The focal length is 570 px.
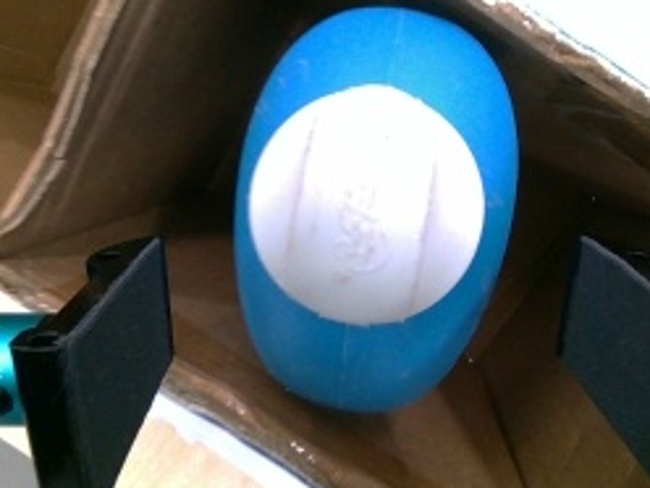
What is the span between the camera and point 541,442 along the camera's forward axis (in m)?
0.177

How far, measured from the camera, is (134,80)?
0.129m

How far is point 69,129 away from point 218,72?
8.6cm

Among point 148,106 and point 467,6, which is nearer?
point 467,6

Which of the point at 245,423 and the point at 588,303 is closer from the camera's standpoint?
the point at 588,303

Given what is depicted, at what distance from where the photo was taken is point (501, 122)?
10.3cm

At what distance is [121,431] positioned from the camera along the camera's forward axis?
7.9 centimetres

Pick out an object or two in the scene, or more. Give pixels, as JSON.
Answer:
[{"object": "white cap", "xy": [373, 208]}]

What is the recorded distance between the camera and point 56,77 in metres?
0.281

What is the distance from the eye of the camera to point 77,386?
0.221 feet

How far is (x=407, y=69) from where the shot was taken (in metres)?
0.095

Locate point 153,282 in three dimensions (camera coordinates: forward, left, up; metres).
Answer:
(0.092, 0.028, -0.006)

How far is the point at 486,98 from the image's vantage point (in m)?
0.101

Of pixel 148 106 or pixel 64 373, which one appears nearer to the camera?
pixel 64 373

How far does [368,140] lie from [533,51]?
41 mm

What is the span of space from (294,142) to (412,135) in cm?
1.7

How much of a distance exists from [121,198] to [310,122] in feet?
0.320

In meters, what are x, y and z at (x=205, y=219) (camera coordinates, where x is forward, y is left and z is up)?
(0.235, 0.049, 0.010)
